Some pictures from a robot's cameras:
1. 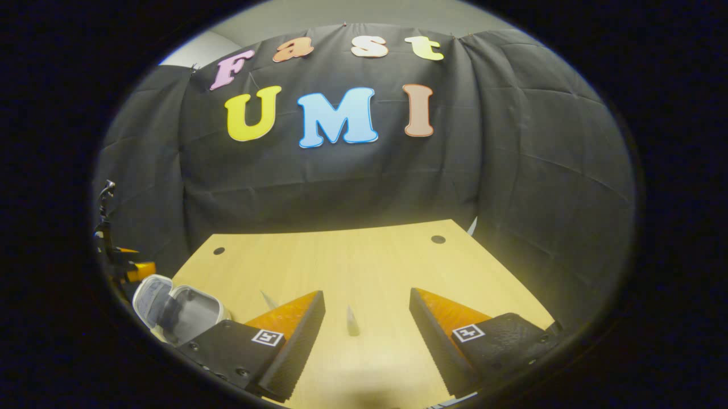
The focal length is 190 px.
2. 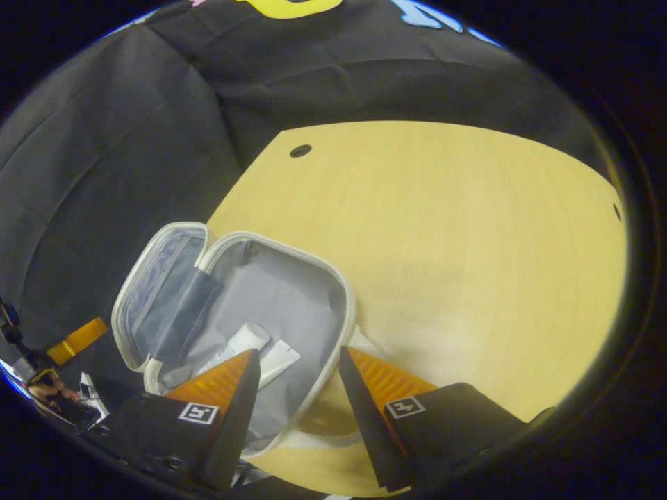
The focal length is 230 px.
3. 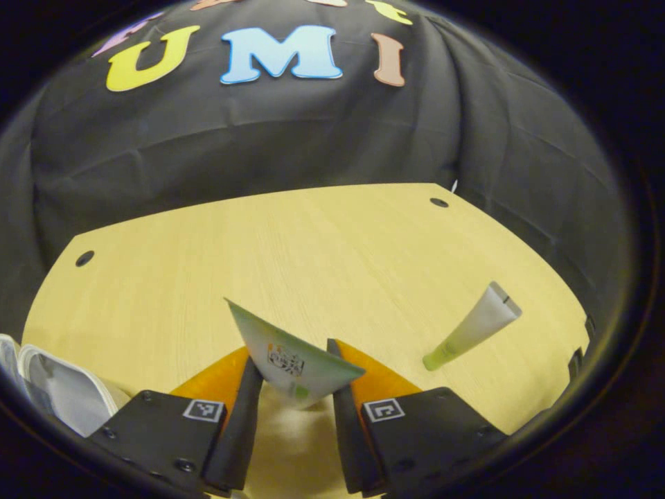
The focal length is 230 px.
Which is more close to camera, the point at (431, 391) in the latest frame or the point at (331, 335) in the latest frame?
The point at (431, 391) in the latest frame
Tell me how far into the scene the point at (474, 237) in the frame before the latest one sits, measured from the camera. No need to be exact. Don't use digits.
Two hundred forty-two millimetres
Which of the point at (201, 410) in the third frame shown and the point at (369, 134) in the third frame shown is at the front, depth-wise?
The point at (201, 410) in the third frame shown
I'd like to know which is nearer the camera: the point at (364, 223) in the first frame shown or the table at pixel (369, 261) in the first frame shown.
The table at pixel (369, 261) in the first frame shown
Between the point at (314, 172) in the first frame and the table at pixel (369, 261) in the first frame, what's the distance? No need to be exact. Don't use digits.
Five hundred three millimetres
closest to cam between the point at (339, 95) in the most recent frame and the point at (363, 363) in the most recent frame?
The point at (363, 363) in the most recent frame
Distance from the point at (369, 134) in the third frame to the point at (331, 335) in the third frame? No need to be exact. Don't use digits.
Five hundred sixty-seven millimetres
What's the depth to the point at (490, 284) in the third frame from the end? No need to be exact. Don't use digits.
Three hundred fifty-four millimetres
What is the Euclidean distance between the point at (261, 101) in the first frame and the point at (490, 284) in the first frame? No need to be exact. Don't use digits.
One thousand two hundred one millimetres
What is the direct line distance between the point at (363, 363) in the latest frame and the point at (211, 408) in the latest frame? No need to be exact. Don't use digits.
Eighty-seven millimetres
